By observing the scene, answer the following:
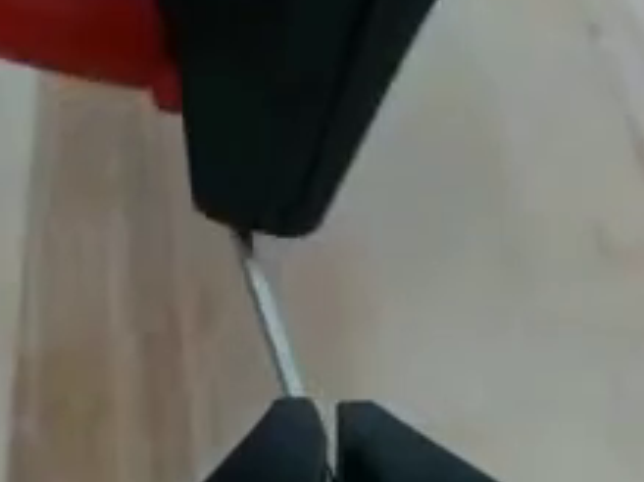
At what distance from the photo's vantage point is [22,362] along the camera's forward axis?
14.8cm

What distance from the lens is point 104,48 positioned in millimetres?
114

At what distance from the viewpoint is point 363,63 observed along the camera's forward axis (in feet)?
0.36

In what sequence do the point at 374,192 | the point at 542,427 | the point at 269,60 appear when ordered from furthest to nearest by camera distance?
the point at 374,192, the point at 542,427, the point at 269,60

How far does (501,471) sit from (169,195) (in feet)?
0.24

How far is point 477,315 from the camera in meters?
0.17

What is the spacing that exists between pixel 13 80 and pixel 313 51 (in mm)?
96

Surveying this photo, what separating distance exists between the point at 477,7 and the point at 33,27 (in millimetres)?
129

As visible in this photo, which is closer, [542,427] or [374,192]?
[542,427]

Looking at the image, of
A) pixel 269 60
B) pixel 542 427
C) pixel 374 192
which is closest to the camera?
pixel 269 60

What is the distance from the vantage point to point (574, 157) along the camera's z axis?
0.637 ft

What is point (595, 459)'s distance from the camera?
157 millimetres

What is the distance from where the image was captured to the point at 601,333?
0.562ft

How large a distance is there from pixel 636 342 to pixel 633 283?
12 mm

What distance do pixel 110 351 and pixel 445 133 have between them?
8.1 cm

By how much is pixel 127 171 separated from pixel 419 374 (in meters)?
0.06

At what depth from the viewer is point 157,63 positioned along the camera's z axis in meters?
0.12

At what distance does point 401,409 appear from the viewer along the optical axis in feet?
0.51

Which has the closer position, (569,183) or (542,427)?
(542,427)

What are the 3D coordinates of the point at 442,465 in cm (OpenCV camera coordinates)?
(1.1, 2.0, 8.6)

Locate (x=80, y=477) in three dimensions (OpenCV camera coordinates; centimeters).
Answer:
(-3.6, 3.6, 14.0)

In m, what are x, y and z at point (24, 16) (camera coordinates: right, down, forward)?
(-0.034, -0.026, 0.108)
